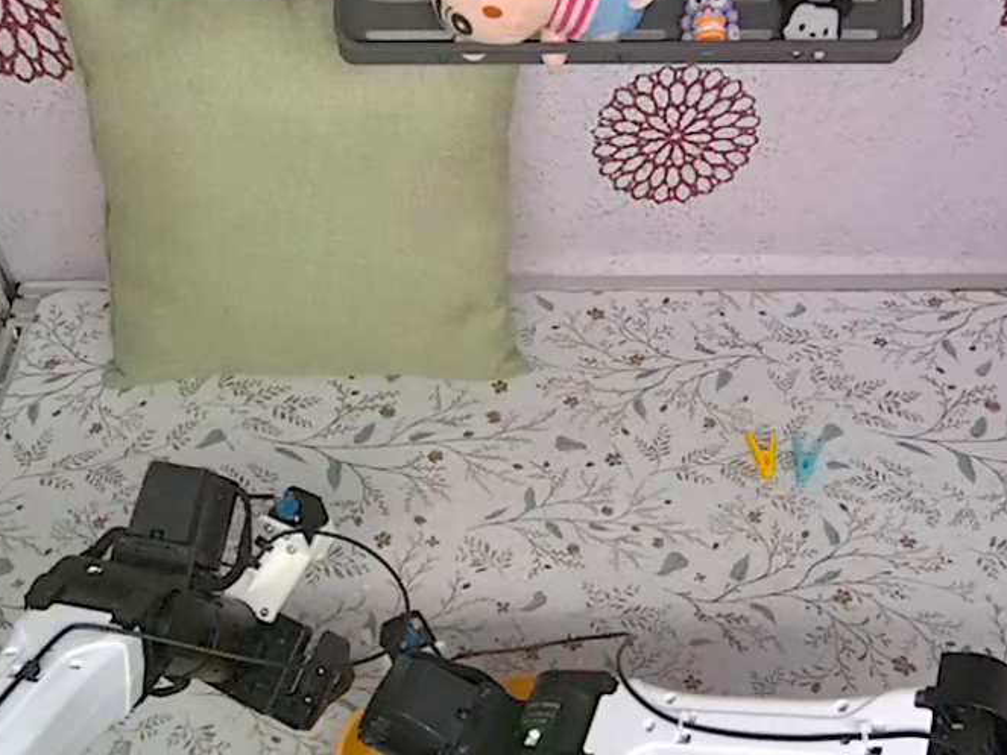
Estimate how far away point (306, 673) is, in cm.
77.7
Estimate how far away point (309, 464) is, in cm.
109.4
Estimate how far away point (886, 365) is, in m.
1.178
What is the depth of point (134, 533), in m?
0.690
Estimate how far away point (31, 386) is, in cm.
116.7
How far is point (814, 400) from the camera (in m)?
1.143
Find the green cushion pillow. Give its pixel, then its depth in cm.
(309, 180), 100.0 cm
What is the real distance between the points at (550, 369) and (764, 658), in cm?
36.7
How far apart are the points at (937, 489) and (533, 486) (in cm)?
38.5
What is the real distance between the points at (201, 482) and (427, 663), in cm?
18.1
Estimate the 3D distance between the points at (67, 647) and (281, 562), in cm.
23.9
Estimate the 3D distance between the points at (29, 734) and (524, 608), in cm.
53.7
